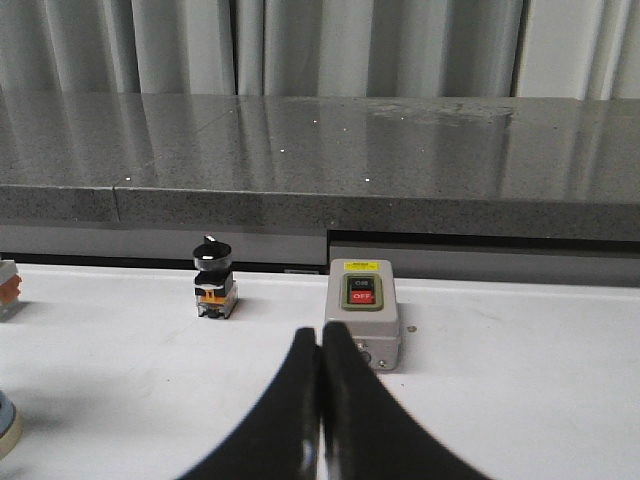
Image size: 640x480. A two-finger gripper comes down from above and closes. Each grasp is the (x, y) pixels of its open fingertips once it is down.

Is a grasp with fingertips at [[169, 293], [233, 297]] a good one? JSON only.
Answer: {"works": false, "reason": "misses"}

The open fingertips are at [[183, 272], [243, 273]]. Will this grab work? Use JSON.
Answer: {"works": true}

